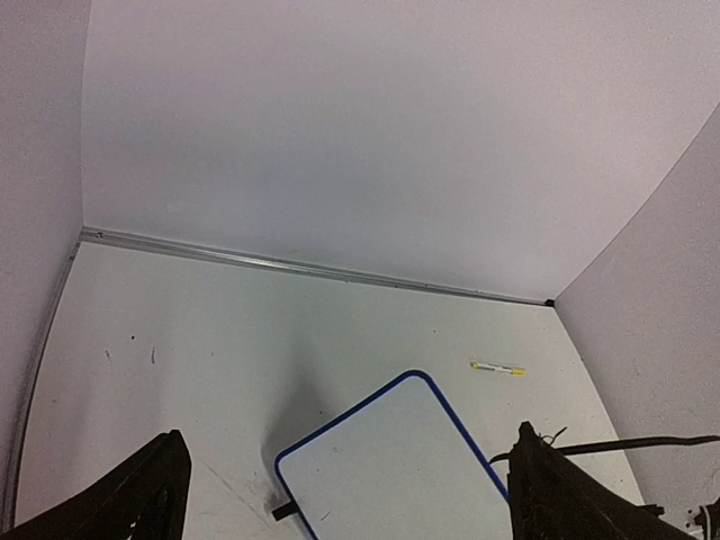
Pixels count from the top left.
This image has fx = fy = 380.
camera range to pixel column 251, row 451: 42 centimetres.
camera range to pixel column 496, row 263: 82 centimetres.
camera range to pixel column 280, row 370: 52 centimetres.
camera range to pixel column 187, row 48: 40 centimetres.
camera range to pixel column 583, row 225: 78 centimetres.
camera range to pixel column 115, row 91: 41 centimetres.
